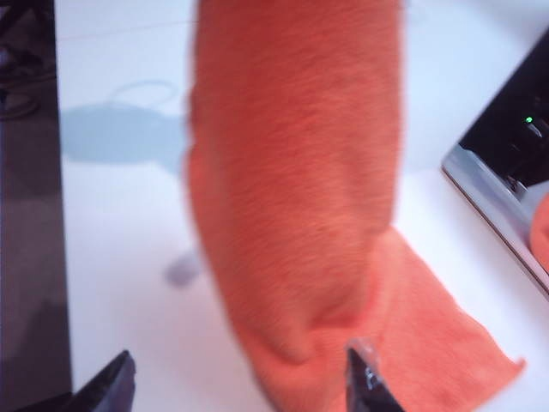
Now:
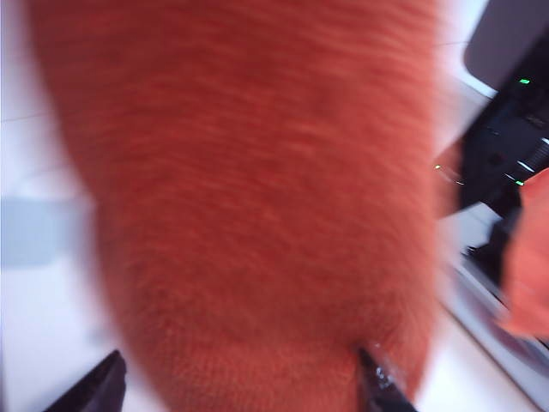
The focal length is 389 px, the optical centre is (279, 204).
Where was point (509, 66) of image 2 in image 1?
out of view
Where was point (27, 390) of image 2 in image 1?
[83, 259]
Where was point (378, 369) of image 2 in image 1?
on the gripper
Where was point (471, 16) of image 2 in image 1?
out of view
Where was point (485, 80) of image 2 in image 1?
out of view
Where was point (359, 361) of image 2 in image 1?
on the gripper
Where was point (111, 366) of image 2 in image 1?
on the gripper
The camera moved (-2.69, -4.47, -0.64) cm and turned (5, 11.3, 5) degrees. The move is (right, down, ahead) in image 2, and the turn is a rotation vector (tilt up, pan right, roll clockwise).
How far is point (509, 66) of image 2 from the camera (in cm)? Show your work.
Match in image 1: out of view, so can't triangulate
Depth ≈ 58.3 cm
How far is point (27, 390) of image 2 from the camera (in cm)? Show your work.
Match in image 1: (83, 259)
Lens distortion: small
With the camera's turn undone = (83, 259) rotated by (-5, -11.3, -5) degrees = (-22, 327)
Parallax in y = 327 - 390 = -63 px
Pixels from centre = 327 - 204 = 123 px
Depth = (focal length · move down - pixels from centre · move ahead) / parallax = (389 · (-4.47) - 123 · (-0.64)) / (-63) = (-1738.83 - (-78.72)) / (-63) = -1660.11 / (-63) = 26.4 cm
